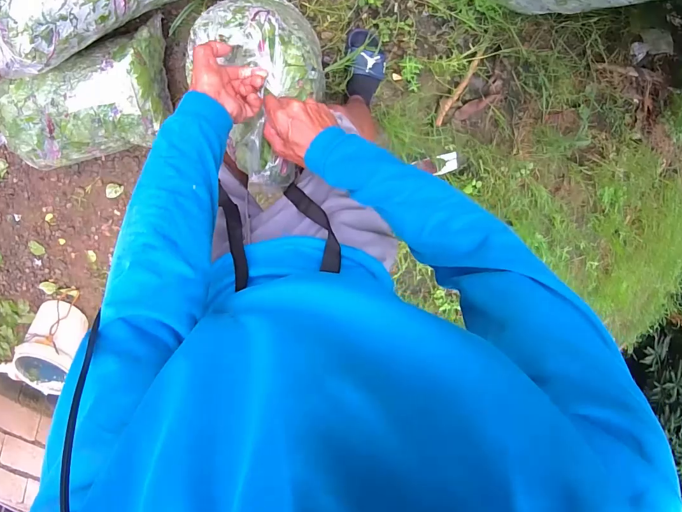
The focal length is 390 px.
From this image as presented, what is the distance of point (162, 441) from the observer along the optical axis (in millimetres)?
198

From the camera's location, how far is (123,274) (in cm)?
29.2

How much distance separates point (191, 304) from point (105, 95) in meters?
0.715

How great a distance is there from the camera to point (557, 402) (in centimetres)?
18.1

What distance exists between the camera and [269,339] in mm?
283

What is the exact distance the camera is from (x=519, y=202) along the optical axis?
1.462m

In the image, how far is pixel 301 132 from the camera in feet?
1.560

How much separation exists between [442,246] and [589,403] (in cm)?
20.6

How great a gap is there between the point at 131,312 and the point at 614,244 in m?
2.302

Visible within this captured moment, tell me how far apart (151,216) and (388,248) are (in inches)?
13.08

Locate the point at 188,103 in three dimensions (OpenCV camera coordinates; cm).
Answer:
(-16.4, -16.9, 38.5)

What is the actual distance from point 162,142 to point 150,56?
0.594m

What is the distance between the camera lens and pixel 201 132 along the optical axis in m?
0.382

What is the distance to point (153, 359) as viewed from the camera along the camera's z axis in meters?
0.259

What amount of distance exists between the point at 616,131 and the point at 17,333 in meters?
3.040

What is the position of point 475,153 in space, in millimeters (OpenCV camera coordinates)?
(481, -348, 1280)

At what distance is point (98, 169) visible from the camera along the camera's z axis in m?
1.077

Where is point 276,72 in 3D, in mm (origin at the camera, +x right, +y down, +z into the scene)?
(-83, -257, 500)
